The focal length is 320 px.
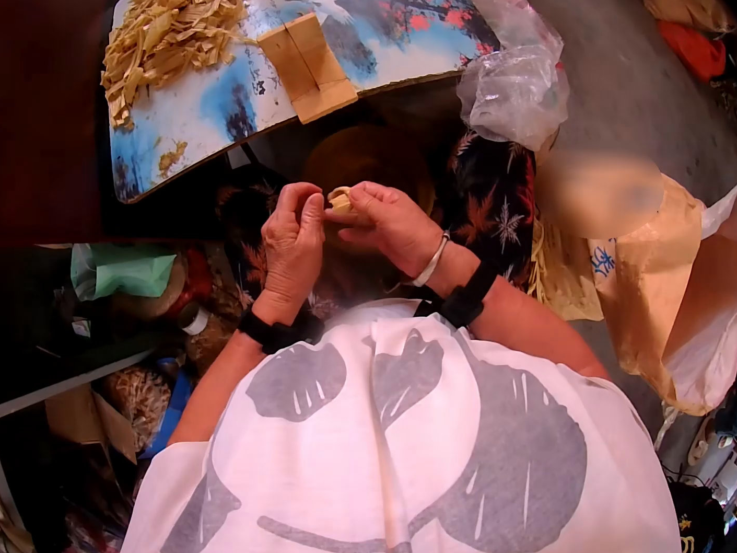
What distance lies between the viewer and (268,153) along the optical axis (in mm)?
788

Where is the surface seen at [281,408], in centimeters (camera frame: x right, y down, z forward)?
(-5.5, 8.5, 19.0)

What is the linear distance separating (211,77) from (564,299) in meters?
0.838

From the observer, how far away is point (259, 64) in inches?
13.66

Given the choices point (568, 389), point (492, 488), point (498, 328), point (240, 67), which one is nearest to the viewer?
point (492, 488)

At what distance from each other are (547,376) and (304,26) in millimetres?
413

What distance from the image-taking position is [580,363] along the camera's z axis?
26.8 cm

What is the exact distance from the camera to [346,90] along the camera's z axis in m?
0.330

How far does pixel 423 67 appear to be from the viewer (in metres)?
0.336

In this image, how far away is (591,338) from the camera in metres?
0.792

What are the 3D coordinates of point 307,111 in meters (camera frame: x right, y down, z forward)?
(-0.065, -0.194, 0.336)

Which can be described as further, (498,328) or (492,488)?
(498,328)

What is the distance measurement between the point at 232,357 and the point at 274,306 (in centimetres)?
6.9

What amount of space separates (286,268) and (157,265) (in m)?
0.525

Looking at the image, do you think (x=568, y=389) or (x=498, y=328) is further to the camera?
(x=498, y=328)

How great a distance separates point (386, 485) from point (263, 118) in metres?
0.395

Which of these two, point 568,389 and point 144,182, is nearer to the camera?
point 568,389

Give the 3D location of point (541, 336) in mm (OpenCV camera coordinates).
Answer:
(178, 57, 290)

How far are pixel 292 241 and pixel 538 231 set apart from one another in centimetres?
59.5

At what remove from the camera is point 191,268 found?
800mm

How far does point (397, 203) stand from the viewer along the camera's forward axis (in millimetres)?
332

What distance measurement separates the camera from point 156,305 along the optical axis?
2.380 feet

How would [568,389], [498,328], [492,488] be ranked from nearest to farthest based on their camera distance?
1. [492,488]
2. [568,389]
3. [498,328]
